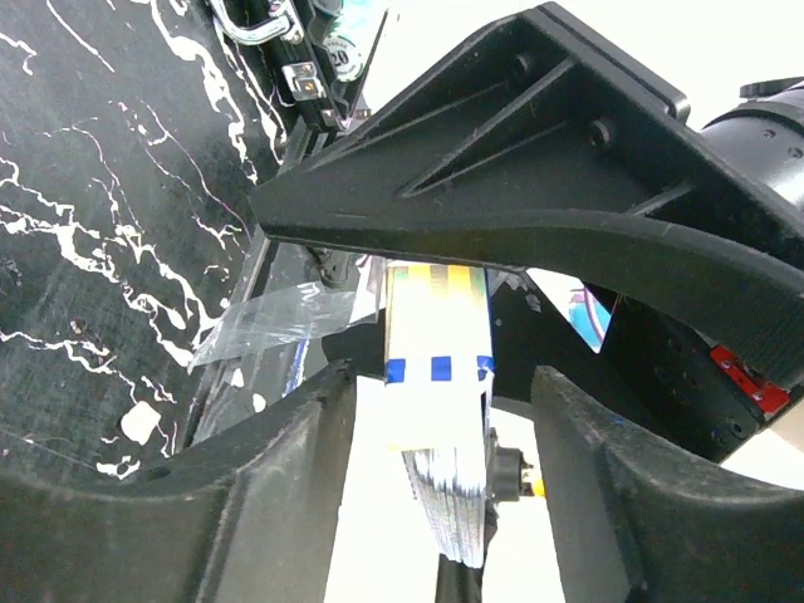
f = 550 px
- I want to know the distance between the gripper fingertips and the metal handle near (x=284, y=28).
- Roughly 0.293 meters
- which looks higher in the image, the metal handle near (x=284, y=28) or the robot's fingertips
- The metal handle near (x=284, y=28)
